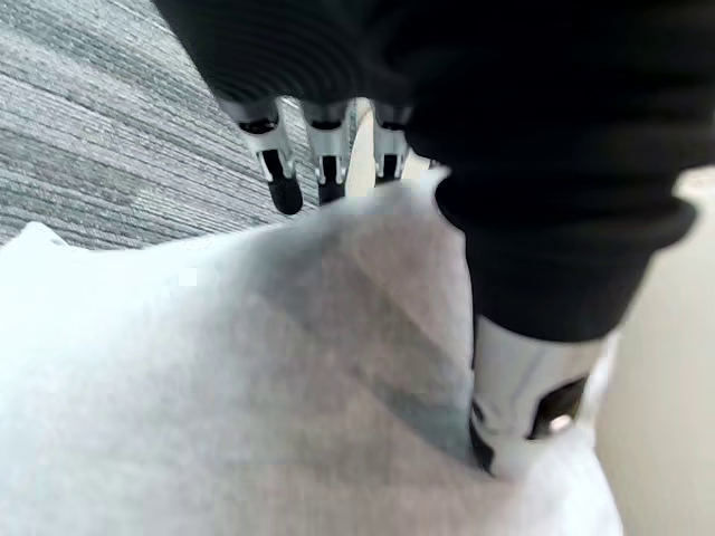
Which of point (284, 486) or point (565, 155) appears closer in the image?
point (565, 155)

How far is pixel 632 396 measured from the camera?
0.13 m

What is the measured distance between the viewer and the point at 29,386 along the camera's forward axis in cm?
13.8

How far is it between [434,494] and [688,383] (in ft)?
0.34

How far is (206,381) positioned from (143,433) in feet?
0.10

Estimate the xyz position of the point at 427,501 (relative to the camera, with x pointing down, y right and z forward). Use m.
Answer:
(0.067, 0.017, 0.099)

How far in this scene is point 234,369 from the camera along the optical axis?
4.90 inches

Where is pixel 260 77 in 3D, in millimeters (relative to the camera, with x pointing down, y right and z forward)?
(-45, -24, 77)

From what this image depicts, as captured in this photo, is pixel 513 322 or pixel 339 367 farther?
pixel 339 367

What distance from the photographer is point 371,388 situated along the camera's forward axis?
0.372ft

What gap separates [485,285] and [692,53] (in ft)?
0.13

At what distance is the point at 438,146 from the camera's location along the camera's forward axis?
0.184 ft

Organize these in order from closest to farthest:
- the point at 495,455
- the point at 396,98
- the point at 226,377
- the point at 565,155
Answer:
the point at 565,155, the point at 396,98, the point at 495,455, the point at 226,377

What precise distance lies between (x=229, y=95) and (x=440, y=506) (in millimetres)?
128

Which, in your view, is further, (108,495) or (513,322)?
(108,495)

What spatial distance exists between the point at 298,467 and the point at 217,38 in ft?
0.37

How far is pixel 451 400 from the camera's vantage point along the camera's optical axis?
0.11 metres

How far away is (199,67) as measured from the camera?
0.08 meters

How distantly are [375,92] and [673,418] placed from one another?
0.491 feet

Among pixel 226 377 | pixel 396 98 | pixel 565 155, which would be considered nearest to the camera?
pixel 565 155

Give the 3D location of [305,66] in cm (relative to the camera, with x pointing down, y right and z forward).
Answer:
(-4.4, -1.3, 7.1)

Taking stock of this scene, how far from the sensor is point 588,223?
0.159 feet

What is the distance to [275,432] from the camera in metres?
0.11
